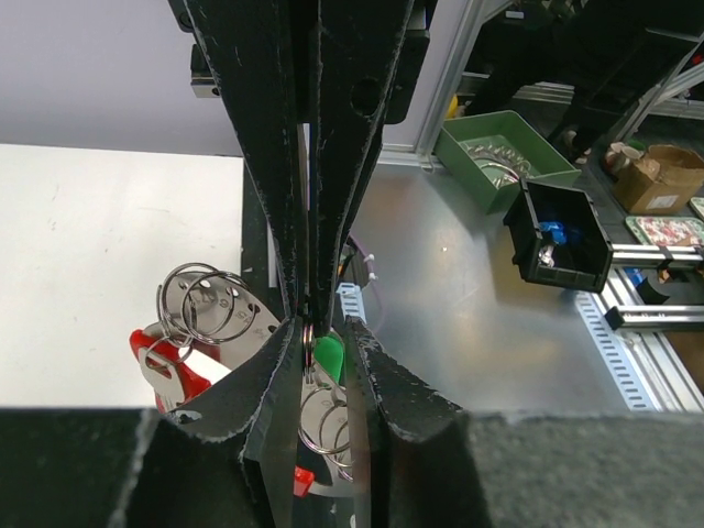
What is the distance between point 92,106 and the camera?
2.424ft

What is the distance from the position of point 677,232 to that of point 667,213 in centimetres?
12.5

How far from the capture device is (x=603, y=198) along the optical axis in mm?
2455

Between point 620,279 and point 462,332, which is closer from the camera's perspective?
point 462,332

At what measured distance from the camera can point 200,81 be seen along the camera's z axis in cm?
16.1

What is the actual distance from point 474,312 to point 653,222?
2202 mm

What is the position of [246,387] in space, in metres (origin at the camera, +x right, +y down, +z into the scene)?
(-0.020, 0.023, 0.088)

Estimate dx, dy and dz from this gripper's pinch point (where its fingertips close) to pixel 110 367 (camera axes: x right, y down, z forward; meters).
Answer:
(-0.265, 0.097, 0.374)

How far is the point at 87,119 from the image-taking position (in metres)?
0.754

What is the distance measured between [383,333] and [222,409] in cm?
56.0

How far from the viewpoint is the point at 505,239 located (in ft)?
2.615

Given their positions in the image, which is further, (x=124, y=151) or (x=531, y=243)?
(x=124, y=151)

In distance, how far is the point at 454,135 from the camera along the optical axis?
91.4 cm

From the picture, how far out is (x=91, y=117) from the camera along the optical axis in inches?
29.66

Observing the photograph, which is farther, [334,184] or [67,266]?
[67,266]

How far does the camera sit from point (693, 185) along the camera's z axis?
7.715 feet

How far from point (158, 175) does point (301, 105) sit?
69.3 cm

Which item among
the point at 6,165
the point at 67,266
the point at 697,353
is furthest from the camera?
the point at 697,353

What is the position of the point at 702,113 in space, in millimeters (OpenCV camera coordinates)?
(2069, -888, 2887)

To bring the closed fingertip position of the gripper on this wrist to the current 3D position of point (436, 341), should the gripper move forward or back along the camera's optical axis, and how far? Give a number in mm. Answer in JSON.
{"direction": "forward", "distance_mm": 488}

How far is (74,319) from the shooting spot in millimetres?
553

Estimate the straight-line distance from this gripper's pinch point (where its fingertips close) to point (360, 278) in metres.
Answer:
0.532

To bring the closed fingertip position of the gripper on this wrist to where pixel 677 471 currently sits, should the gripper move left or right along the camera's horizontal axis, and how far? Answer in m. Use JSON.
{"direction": "right", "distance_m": 0.029}

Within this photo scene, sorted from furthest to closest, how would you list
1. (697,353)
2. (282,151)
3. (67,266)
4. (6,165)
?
(697,353) → (6,165) → (67,266) → (282,151)

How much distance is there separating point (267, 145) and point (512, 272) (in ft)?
2.264

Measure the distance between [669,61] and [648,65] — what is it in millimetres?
60

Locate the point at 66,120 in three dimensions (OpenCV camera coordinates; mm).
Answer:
(-463, -233, 750)
